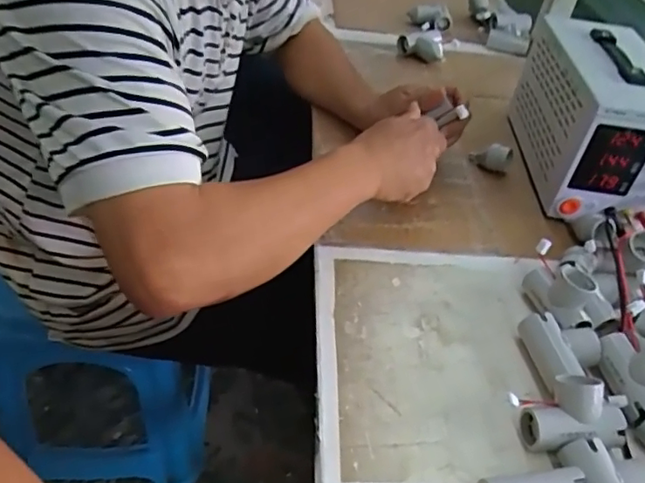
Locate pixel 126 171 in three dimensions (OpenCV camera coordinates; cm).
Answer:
(-14.5, -5.2, 42.5)

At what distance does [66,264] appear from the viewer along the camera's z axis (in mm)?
688

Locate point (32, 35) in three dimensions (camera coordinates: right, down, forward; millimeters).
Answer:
(-224, -159, 449)

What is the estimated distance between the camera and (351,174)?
0.559 m

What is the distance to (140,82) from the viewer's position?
1.455ft

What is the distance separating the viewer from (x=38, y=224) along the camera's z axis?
2.134 ft

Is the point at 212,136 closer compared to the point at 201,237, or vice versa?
the point at 201,237

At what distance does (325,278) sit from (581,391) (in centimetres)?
25.0

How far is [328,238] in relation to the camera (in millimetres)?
626

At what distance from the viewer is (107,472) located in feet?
3.479

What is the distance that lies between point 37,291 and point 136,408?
0.698 m

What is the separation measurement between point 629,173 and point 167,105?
1.631 ft

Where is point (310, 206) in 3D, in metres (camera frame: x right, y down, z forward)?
(-0.011, -0.031, 0.503)

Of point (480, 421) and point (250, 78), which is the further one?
point (250, 78)

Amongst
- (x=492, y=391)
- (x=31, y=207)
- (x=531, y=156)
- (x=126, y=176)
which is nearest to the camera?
(x=126, y=176)

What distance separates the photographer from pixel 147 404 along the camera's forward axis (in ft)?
3.225

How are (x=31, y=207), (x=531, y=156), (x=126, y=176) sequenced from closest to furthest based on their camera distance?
(x=126, y=176) < (x=31, y=207) < (x=531, y=156)

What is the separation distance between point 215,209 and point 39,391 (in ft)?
3.460

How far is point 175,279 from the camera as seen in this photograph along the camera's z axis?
43.6 cm

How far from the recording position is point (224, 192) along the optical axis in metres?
0.468

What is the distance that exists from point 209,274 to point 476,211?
1.236 feet

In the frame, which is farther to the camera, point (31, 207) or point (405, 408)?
point (31, 207)

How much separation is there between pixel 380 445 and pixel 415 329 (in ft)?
0.427
